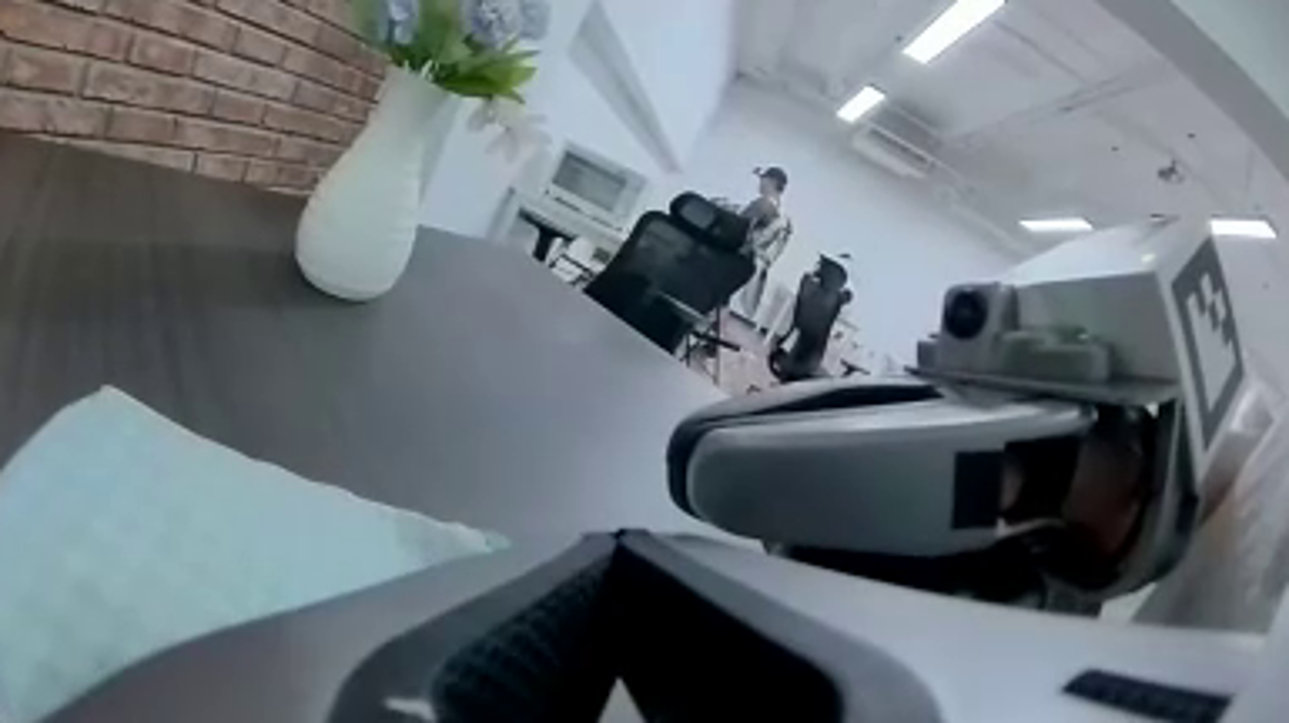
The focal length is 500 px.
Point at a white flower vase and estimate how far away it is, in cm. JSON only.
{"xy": [356, 232], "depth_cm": 40.4}
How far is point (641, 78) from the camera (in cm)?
253.3
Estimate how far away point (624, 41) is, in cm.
201.9
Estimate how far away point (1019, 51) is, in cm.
278.6
